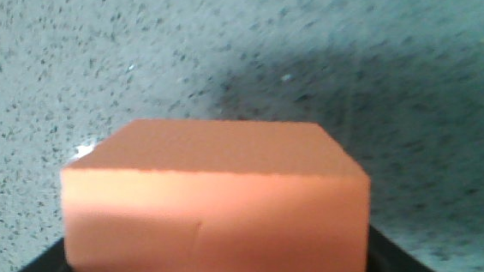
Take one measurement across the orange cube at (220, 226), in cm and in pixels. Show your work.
Actual size ≈ 5.7 cm
Endpoints: (65, 226), (367, 226)
Size in the image = 367 - 65 = 302 px
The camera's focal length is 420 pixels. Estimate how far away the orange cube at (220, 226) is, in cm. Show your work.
Depth = focal length * actual size / size in the image = 420 * 5.7 / 302 = 7.9 cm
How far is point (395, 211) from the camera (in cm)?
17.0
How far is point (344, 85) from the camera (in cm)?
16.9
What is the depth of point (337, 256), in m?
0.080
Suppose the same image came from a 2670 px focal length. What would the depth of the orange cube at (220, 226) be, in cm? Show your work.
Depth = focal length * actual size / size in the image = 2670 * 5.7 / 302 = 50.4 cm
